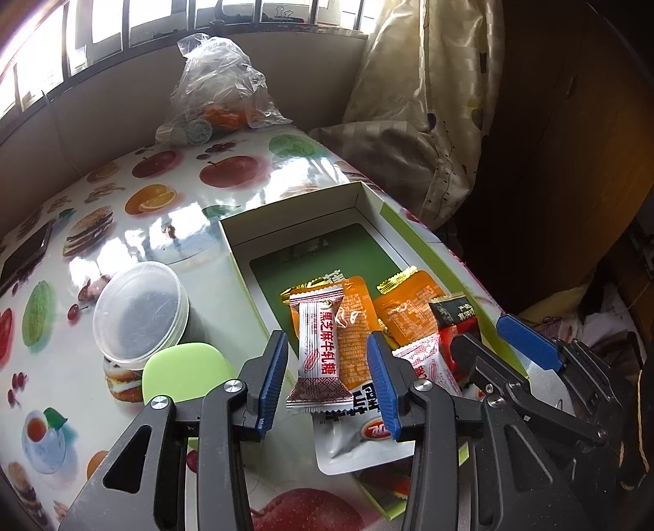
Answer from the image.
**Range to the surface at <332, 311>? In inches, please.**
Roughly 5.5 in from the viewpoint.

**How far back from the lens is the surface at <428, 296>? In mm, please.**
It's about 177 mm away.

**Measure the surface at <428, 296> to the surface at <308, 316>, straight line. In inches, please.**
Estimated: 3.7 in.

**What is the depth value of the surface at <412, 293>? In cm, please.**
It's about 17.9 cm away.

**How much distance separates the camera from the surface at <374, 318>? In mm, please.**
I'd estimate 157 mm.

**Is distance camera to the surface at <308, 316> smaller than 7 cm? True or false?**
False

